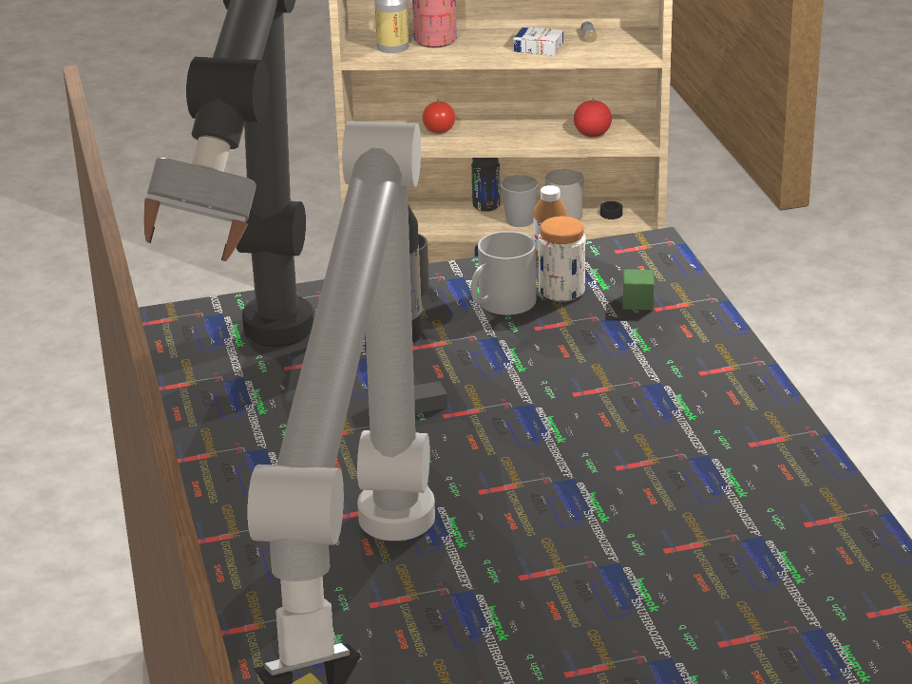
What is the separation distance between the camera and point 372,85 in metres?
4.271

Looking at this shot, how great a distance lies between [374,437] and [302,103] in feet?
9.641

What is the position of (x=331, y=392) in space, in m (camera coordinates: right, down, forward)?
(-0.128, 0.052, 2.069)

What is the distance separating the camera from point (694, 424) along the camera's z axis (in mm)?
2787

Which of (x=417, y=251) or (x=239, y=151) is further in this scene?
(x=239, y=151)

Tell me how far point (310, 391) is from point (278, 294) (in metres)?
0.918

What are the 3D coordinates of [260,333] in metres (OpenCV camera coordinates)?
(-0.288, -0.012, 2.984)

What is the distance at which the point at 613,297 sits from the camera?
309.0cm

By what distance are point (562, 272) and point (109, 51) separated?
2956 mm

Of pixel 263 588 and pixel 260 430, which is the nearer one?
pixel 263 588

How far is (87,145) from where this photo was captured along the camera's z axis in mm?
2665

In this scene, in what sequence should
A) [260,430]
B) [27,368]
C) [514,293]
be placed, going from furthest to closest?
[27,368]
[514,293]
[260,430]

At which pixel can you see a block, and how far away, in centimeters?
(638,290), 303.7 centimeters

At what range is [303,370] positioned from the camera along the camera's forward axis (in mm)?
2102

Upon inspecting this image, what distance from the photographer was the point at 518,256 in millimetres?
3093

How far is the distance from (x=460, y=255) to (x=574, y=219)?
4.661 feet

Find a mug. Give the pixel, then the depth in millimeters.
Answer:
(505, 273), 3017 millimeters

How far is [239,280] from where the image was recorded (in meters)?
4.543

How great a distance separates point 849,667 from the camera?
2.346 metres
